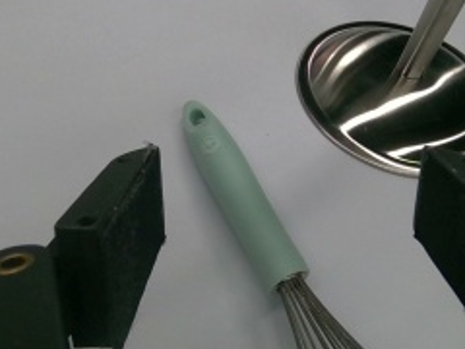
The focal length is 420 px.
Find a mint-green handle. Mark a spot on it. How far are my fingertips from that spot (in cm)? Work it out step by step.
Where the fingertips would meet: pixel (282, 179), depth ≈ 11.4 cm
Mint-green handle: pixel (276, 258), depth ≈ 19.0 cm
Forward = object depth − fingertip depth = 19.0 − 11.4 = 7.6 cm
Right of the fingertips ≈ 0.4 cm
Down from the fingertips ≈ 4.1 cm
Total distance = √(forward² + right² + down²) = √(7.6² + 0.4² + 4.1²) = 8.6 cm
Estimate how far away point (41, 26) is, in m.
0.302
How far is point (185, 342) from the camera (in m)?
0.191
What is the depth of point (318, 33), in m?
0.325
